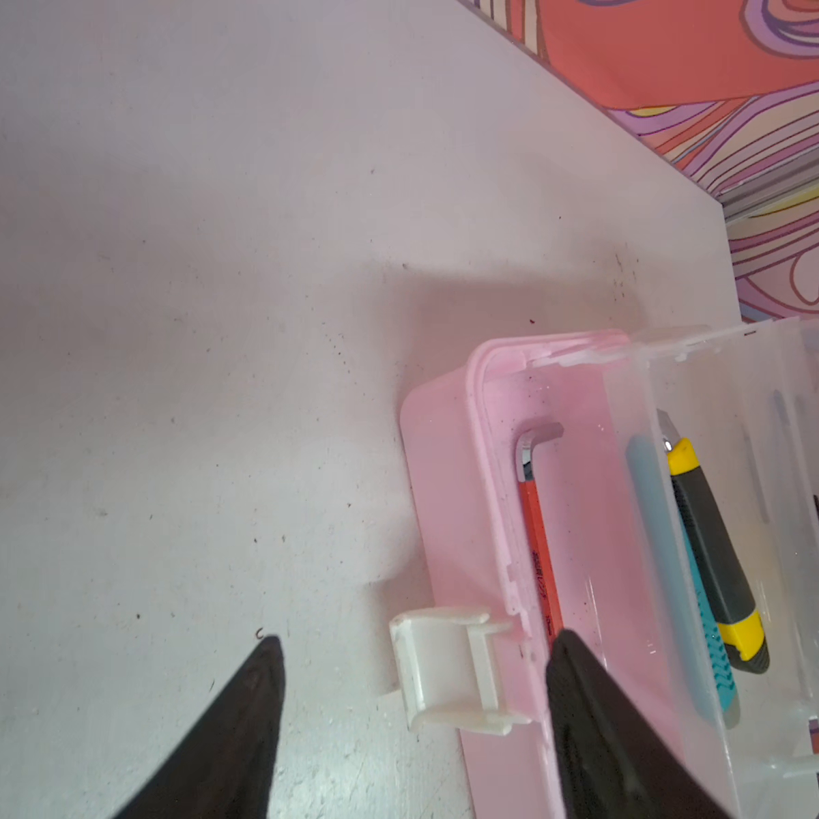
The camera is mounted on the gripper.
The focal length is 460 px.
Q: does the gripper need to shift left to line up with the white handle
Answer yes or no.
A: no
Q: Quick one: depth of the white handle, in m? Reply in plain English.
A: The white handle is at a depth of 0.21 m.
